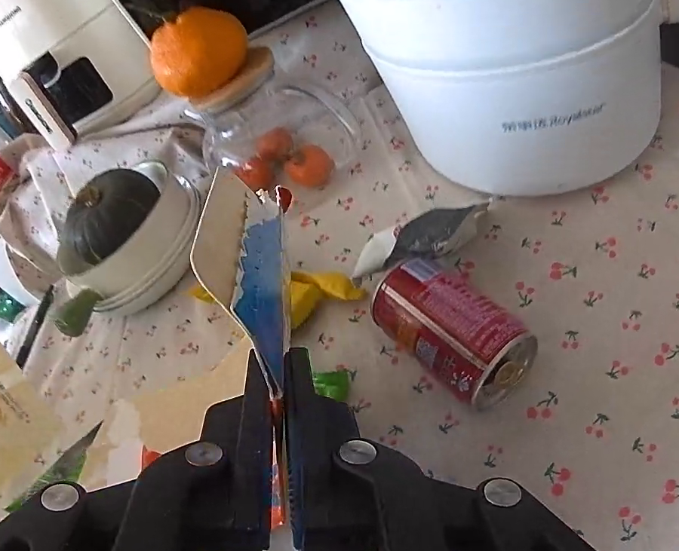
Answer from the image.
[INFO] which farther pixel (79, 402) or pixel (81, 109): pixel (81, 109)
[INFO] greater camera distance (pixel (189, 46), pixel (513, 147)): pixel (189, 46)
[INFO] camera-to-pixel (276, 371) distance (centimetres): 10
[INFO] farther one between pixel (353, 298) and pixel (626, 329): pixel (353, 298)
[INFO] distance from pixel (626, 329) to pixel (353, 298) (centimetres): 18
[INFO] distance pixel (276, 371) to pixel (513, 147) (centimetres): 23
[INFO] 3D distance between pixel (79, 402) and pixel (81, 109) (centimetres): 37
